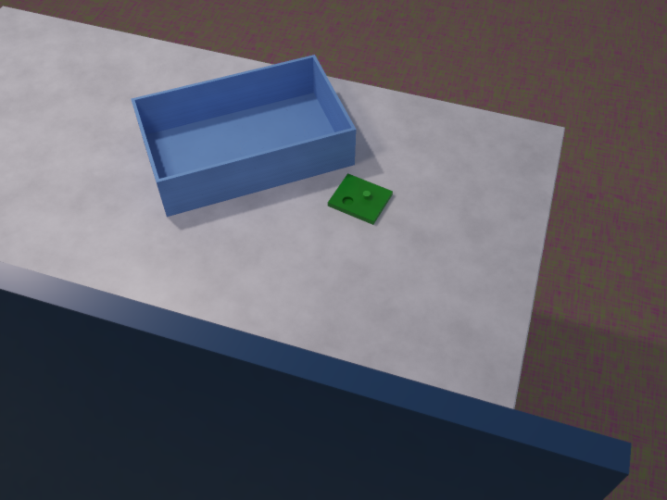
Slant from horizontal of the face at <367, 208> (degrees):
0 degrees
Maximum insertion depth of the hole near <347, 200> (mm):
6 mm
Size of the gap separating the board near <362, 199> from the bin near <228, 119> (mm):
21 mm
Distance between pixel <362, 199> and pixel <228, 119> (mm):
296 mm
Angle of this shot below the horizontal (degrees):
54 degrees
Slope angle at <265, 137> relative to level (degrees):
0 degrees
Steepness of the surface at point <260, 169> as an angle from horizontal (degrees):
90 degrees
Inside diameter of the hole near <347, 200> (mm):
18 mm
